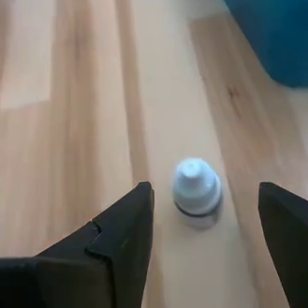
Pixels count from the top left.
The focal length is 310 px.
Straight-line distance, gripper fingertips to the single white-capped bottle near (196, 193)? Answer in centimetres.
1.1 cm.
